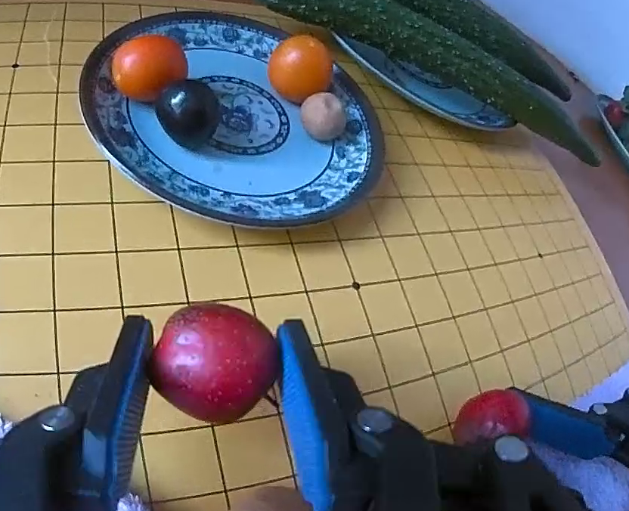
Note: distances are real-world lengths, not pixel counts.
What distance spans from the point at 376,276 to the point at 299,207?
4.5 centimetres

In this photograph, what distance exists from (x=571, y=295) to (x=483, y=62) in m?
0.152

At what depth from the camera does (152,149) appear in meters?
0.181

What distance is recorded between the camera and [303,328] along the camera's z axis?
4.66 inches

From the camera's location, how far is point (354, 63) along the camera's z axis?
29.2 centimetres

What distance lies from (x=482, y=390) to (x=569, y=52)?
0.542 metres

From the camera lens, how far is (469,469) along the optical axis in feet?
0.258

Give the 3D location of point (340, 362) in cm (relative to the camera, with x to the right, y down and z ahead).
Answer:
(1.1, 4.0, 17.2)

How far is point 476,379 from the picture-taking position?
195mm

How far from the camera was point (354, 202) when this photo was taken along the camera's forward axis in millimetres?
195

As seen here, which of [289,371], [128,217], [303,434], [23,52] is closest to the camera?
[303,434]

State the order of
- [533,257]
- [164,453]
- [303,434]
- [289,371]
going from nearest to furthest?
[303,434]
[289,371]
[164,453]
[533,257]

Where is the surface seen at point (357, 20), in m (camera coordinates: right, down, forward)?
(0.030, -0.134, 0.245)

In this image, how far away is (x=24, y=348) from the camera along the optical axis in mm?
126

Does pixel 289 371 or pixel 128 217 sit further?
pixel 128 217

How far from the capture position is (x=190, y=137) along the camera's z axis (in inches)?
7.05

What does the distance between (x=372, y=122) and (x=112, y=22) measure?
159mm

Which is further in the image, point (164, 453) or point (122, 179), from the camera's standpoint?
point (122, 179)

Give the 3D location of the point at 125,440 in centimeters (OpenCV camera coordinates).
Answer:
(-3.5, 3.7, 7.9)

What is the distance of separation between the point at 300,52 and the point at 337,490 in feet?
0.637

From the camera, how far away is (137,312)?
0.149 metres

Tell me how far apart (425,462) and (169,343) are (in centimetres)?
6.4

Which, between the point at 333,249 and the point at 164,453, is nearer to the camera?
the point at 164,453
